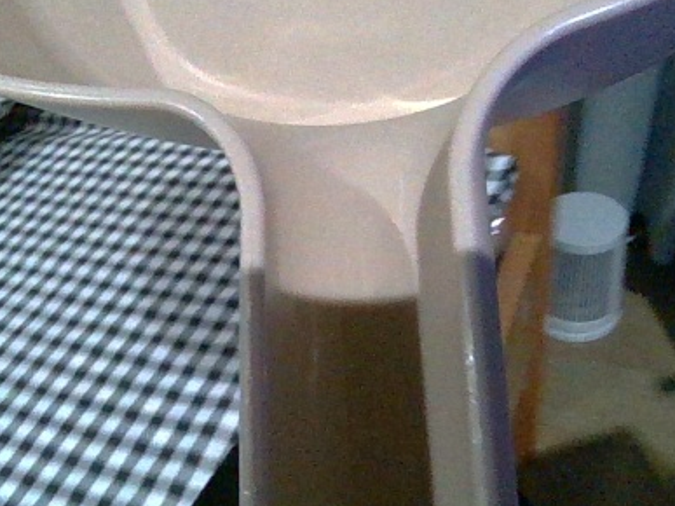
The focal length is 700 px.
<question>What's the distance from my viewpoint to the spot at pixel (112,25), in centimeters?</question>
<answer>18.4</answer>
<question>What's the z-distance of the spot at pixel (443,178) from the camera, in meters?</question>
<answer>0.085</answer>
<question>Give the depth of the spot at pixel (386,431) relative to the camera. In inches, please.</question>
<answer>3.6</answer>
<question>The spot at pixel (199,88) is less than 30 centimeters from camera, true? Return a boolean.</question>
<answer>true</answer>
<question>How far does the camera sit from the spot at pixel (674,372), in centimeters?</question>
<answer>126.7</answer>
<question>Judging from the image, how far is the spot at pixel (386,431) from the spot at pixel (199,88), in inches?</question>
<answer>4.5</answer>
